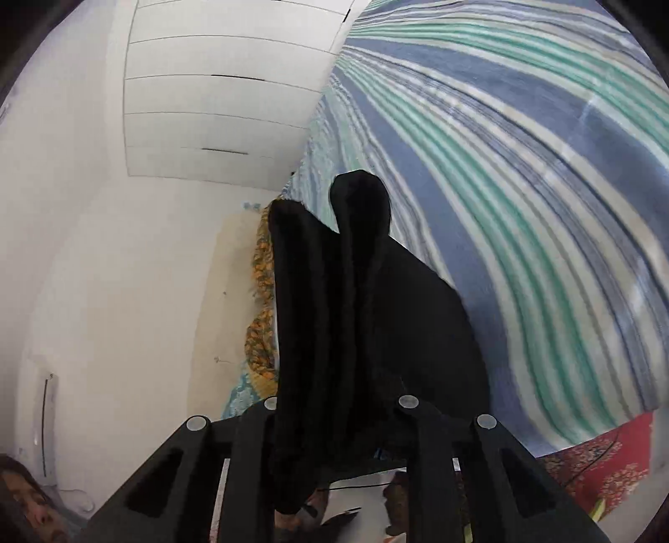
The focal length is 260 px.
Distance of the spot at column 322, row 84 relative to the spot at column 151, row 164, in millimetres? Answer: Roughly 1962 millimetres.
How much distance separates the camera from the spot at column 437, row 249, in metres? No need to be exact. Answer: It's roughly 0.30 metres from the lens.
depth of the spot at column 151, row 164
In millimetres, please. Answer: The depth is 2009 millimetres.
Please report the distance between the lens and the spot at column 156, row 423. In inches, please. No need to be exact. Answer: Roughly 42 inches.
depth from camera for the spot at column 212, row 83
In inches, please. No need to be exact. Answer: About 59 inches.
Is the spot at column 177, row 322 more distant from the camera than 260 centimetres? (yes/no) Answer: No.
